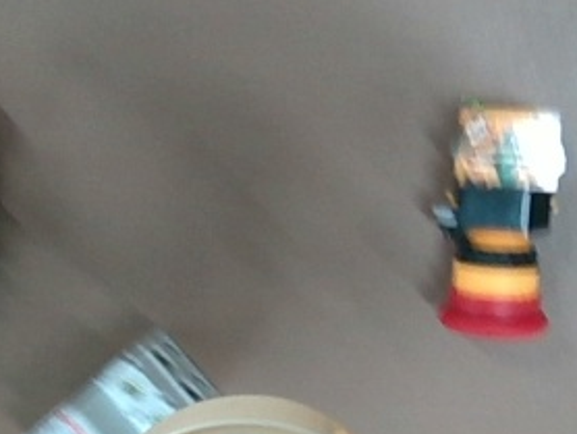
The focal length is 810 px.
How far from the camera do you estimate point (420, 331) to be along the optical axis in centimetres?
30.7

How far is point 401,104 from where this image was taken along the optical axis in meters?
0.295

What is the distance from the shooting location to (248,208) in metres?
0.311

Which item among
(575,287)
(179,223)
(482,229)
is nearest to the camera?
(482,229)

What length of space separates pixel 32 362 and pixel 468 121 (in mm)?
205

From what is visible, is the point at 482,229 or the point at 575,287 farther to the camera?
the point at 575,287

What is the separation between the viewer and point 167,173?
0.315 meters

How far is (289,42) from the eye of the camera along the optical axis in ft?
0.978

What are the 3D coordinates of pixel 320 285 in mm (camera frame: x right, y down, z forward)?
(13, 27, 311)

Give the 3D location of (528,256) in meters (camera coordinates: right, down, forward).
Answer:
(0.081, 0.014, 0.271)

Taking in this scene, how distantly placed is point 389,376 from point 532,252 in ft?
0.254

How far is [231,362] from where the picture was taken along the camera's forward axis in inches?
12.74

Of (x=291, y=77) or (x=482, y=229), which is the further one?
(x=291, y=77)

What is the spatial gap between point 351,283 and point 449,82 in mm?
83

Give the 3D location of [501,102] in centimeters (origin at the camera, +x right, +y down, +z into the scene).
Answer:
(7.5, -4.0, 28.8)

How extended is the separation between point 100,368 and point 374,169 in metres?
0.142

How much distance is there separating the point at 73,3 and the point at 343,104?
110mm

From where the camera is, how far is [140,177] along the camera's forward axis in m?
0.317

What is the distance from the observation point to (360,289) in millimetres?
309

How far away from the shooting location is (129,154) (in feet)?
1.039

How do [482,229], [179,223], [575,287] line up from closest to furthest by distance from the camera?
[482,229]
[575,287]
[179,223]

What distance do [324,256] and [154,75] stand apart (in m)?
0.094
